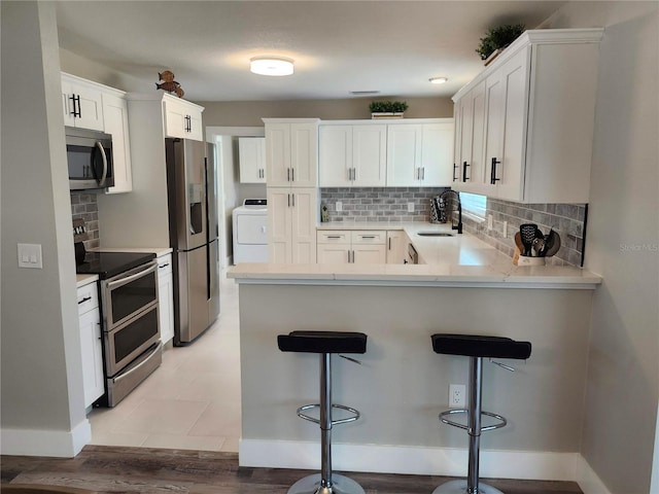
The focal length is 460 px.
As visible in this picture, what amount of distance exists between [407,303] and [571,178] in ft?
3.16

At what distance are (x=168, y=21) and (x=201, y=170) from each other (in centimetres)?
160

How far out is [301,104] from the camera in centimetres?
560

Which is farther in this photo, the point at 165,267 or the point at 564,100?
the point at 165,267

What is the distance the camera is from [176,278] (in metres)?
3.96

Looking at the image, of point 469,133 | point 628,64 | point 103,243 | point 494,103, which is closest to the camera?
point 628,64

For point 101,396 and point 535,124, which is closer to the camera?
point 535,124

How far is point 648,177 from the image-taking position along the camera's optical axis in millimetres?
1698

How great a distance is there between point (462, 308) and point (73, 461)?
2174mm

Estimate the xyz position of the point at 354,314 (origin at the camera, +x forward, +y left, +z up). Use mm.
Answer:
(2240, -123, -328)

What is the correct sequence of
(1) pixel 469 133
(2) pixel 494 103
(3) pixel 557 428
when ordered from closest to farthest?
(3) pixel 557 428
(2) pixel 494 103
(1) pixel 469 133

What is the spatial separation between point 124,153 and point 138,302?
1.30m

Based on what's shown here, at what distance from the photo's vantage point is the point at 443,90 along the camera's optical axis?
197 inches

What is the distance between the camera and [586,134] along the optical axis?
2119 mm

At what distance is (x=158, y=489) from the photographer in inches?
87.0

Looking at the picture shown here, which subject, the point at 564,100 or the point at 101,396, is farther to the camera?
the point at 101,396

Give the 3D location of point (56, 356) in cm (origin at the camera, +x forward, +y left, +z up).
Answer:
(243, 144, -58)

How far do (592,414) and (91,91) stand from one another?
3689 millimetres

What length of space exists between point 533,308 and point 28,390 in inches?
104

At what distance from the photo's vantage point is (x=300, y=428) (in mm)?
2352

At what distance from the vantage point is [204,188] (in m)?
4.29

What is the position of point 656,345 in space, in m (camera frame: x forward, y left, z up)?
(1.65, -1.17, -0.35)

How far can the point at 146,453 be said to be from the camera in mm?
2498
